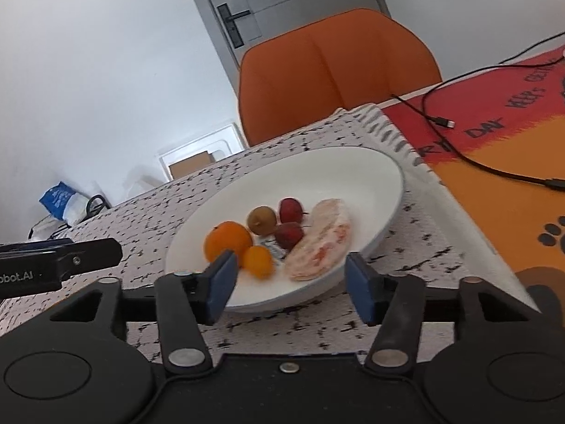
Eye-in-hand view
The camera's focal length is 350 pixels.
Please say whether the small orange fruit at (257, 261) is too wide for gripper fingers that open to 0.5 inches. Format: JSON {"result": true}
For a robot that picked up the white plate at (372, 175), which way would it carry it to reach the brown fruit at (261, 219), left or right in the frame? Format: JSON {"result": "left"}
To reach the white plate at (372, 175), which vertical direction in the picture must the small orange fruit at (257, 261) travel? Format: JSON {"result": "up"}
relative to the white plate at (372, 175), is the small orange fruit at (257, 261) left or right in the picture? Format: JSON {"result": "left"}
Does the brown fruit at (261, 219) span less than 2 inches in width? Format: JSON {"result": true}
